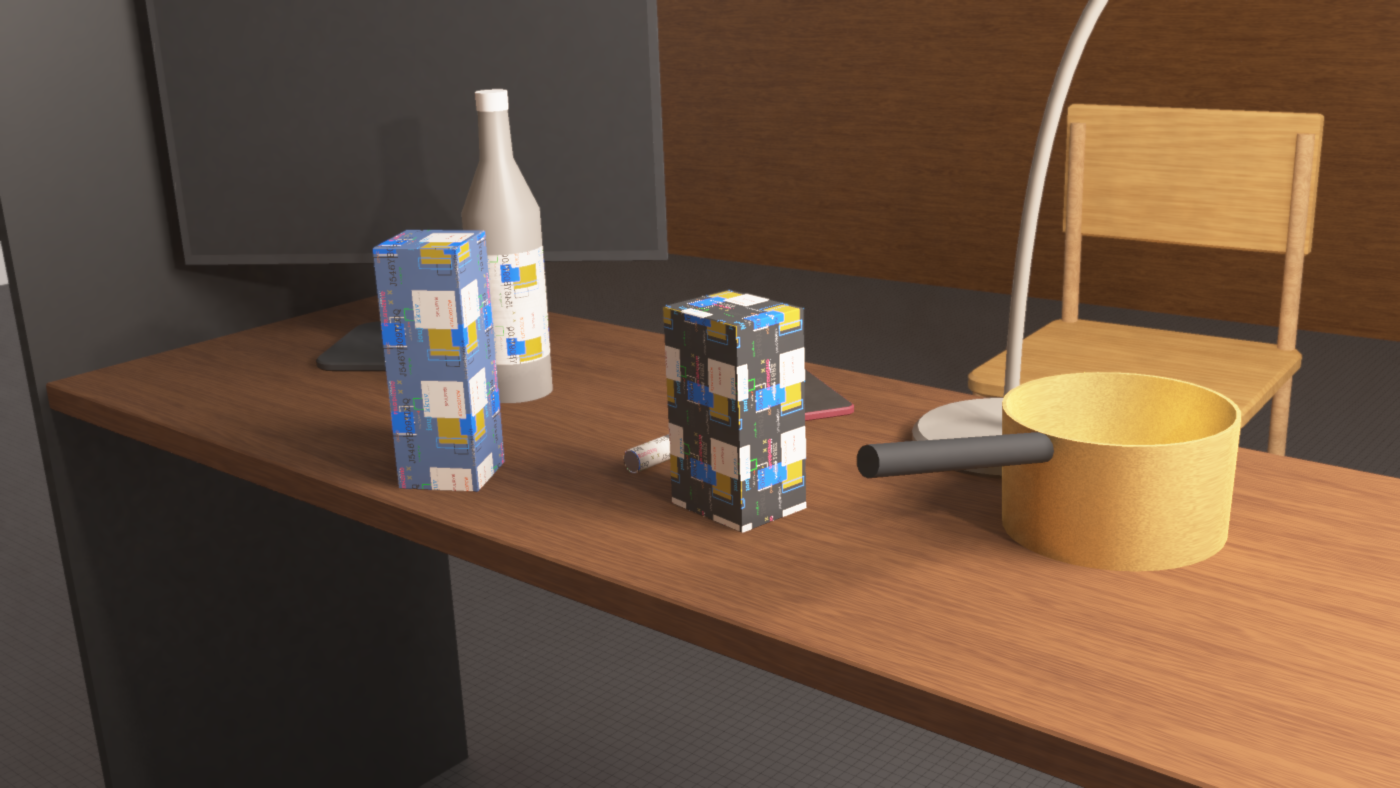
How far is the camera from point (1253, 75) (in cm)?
401.5

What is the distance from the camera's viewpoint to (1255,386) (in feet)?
7.33

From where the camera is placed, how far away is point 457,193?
61.22 inches

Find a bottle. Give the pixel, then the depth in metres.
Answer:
(510, 256), 1.381 metres

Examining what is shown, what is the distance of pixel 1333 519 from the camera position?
108.7 cm

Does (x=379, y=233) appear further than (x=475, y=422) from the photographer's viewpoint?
Yes

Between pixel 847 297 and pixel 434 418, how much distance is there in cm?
356.8

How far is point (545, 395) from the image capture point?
1444mm

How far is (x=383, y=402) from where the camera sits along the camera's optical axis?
1443mm

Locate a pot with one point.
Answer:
(1099, 481)

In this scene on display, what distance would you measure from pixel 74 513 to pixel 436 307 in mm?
688

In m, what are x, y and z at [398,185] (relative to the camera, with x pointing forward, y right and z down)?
(1.560, -0.328, -0.227)

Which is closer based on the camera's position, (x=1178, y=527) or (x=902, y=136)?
(x=1178, y=527)

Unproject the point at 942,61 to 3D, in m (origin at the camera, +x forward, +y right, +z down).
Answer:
(4.541, 0.768, -1.053)

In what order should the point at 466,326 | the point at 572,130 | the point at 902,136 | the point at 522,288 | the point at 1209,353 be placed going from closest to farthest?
the point at 466,326, the point at 522,288, the point at 572,130, the point at 1209,353, the point at 902,136

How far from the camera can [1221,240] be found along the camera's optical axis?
95.72 inches

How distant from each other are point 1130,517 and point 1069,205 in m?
1.65

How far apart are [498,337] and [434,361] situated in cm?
23.5

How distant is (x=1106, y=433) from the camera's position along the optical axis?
1.15 metres
